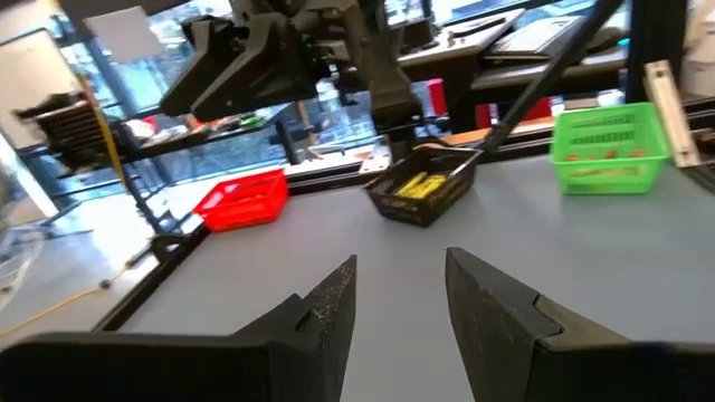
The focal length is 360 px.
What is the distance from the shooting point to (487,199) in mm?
513

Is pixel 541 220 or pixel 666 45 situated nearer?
pixel 541 220

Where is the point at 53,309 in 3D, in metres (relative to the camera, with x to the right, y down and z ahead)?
(-2.030, 0.697, 2.359)

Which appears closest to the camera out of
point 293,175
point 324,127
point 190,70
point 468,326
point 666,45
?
point 468,326

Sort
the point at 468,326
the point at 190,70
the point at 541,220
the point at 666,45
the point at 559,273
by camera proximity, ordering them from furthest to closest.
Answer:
the point at 666,45, the point at 541,220, the point at 559,273, the point at 190,70, the point at 468,326

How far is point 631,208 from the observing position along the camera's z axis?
0.414 m

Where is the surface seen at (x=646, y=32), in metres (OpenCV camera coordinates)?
(0.382, -0.229, 0.478)

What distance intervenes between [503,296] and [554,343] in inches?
0.69

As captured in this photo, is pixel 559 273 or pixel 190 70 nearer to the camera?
pixel 190 70

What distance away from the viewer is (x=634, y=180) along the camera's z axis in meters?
0.422

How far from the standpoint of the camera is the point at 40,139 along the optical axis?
2115 millimetres

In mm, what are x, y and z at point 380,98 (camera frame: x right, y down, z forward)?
(31, -165, 563)

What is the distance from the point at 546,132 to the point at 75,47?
3913 millimetres

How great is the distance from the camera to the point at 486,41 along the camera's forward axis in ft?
2.892

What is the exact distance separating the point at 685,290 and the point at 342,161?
58.1 cm

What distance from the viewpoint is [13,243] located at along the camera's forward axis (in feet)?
10.591

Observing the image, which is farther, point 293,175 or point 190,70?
point 293,175

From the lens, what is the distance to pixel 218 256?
57.8 centimetres

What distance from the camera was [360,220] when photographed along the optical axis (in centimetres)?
55.8

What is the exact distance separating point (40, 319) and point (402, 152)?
2.818 meters

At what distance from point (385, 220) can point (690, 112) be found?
0.493 m

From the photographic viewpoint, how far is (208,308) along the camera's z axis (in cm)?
46.4

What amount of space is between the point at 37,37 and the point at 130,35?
83.2 cm
